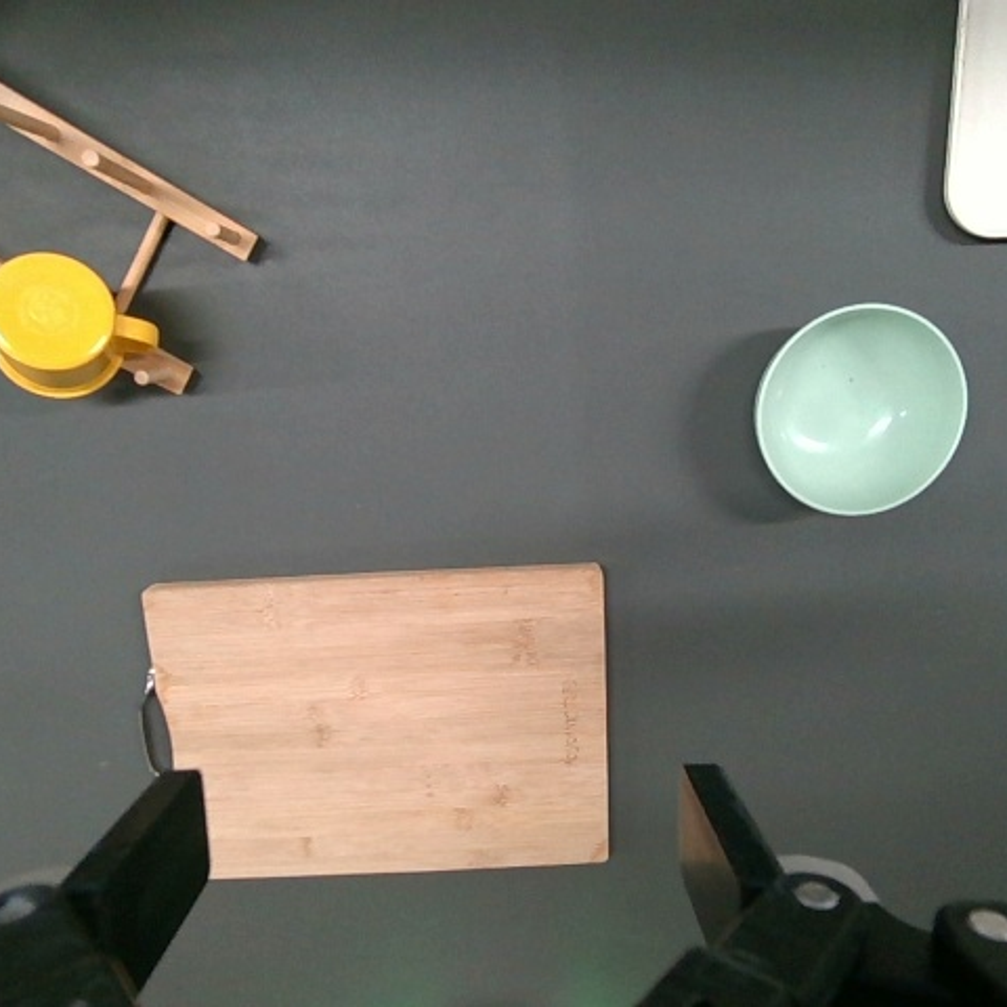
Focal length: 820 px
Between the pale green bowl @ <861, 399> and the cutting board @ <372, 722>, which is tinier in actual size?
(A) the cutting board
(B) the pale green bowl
B
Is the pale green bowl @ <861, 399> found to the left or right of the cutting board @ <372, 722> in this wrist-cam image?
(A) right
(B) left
A
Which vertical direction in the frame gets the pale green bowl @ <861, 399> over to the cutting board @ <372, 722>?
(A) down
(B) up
A
